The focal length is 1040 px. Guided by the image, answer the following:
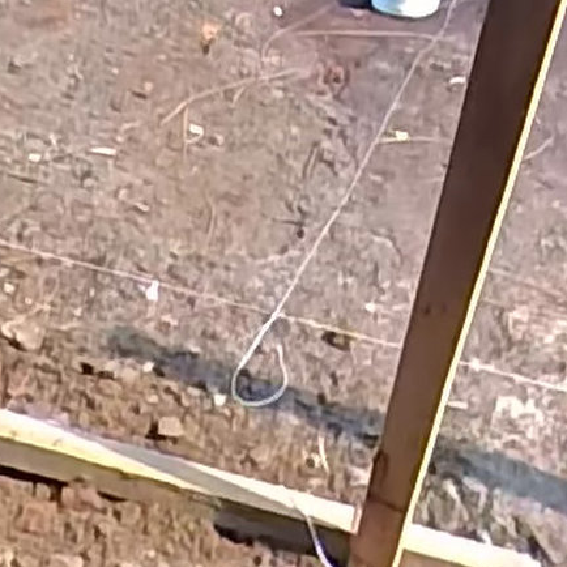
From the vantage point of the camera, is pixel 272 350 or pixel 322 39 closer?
pixel 272 350

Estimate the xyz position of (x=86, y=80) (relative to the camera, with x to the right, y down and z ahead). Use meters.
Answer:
(-0.202, -0.210, 1.092)

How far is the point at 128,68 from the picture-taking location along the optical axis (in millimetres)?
1116

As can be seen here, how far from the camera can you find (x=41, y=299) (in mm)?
836

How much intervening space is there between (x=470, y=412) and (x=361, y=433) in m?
0.083

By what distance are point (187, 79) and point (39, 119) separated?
0.164 m

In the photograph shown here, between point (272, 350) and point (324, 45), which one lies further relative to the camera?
point (324, 45)

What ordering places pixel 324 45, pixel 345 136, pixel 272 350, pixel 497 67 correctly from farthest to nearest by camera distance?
pixel 324 45
pixel 345 136
pixel 272 350
pixel 497 67

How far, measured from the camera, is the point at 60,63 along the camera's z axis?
3.611 feet

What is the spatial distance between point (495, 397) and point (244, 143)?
40.3 centimetres

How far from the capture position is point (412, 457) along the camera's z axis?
0.570 m

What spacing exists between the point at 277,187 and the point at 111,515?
393 mm

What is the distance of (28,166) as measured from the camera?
955mm

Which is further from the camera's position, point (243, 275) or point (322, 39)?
point (322, 39)

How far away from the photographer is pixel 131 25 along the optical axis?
117.5 cm

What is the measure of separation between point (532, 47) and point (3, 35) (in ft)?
2.766

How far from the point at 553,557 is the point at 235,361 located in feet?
0.887

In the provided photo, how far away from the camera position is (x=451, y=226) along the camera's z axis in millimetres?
472

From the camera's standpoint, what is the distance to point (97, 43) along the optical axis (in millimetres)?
1142

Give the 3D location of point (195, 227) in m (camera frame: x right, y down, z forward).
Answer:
(-0.076, -0.048, 0.914)

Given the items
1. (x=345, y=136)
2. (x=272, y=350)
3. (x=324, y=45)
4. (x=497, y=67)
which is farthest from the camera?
(x=324, y=45)

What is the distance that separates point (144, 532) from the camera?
671mm

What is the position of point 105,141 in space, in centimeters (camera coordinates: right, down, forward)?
(-16.8, -13.5, 100.3)
